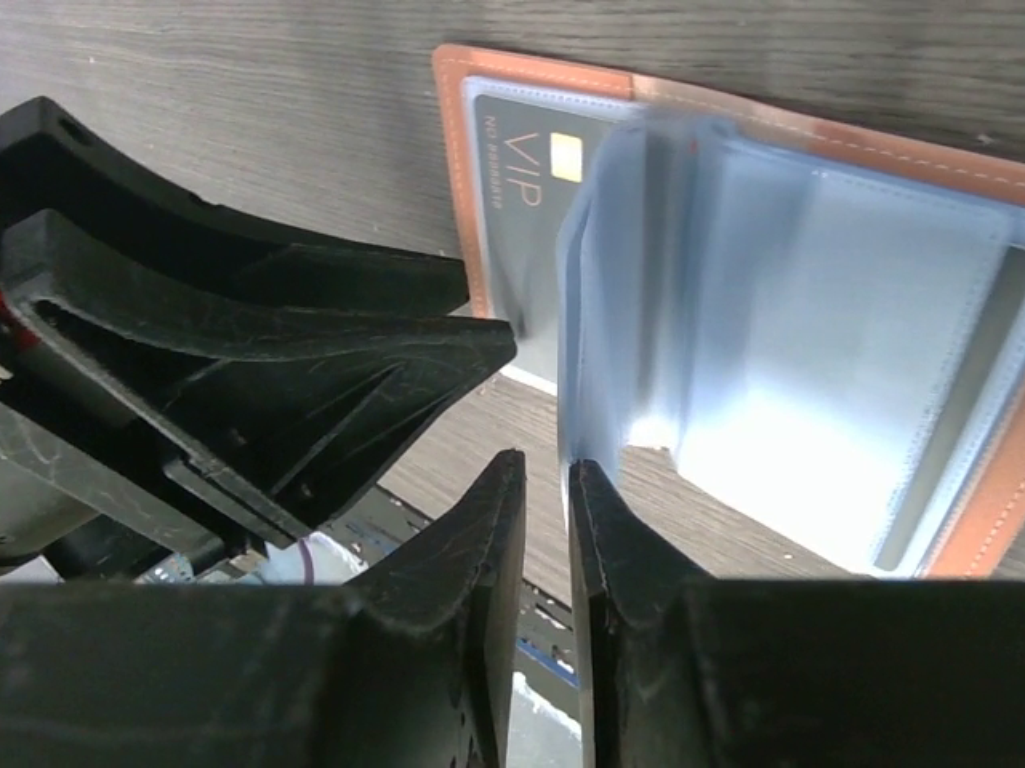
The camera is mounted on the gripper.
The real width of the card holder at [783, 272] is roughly 0.089 m.
